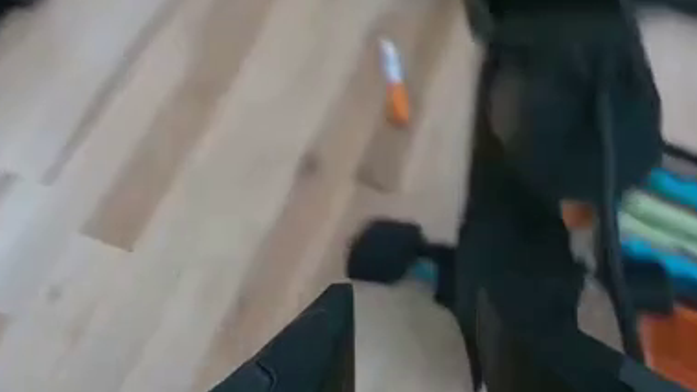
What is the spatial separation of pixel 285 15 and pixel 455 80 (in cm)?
16.9

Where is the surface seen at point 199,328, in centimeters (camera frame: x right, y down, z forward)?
(-10.3, 9.2, 41.6)

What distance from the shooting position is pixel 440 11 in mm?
562

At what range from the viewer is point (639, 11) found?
564 mm

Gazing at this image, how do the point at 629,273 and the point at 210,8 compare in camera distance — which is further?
the point at 210,8

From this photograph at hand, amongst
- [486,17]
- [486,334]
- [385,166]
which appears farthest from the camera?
[385,166]

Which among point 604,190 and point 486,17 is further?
point 486,17

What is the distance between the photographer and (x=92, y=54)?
0.537m

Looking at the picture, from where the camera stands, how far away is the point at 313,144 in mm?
490

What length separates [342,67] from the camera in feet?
1.738

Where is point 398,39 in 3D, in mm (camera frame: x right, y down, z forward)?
(46, -142, 545)

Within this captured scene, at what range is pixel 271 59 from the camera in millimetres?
534

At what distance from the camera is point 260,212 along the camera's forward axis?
0.460 m

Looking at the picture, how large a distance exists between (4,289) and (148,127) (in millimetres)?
162

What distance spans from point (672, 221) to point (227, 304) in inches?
12.80

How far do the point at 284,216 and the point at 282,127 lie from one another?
0.271ft

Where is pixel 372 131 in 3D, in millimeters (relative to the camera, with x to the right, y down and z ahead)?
(20, -53, 496)

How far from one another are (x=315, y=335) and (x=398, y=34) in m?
0.499

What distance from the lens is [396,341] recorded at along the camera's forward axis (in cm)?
41.1

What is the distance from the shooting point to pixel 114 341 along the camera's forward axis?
1.348 feet

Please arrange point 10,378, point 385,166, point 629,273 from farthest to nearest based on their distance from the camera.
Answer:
point 385,166 > point 10,378 > point 629,273

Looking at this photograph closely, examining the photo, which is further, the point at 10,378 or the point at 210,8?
the point at 210,8

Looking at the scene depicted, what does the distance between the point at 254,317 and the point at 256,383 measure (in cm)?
36.1
